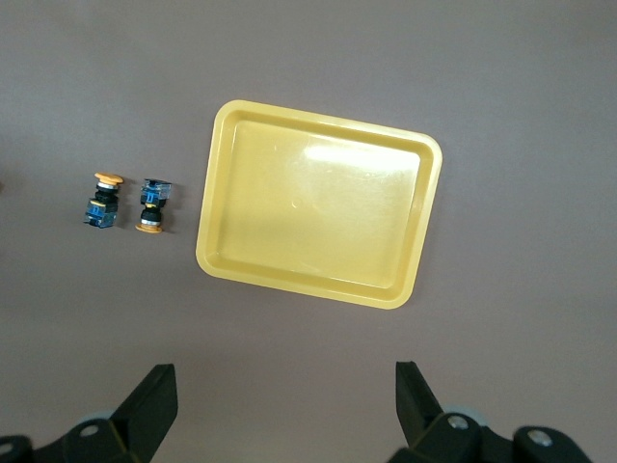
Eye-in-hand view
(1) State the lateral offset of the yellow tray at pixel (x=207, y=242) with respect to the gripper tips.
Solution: 14.1 centimetres to the left
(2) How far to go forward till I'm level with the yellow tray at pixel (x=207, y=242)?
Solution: around 40.6 centimetres
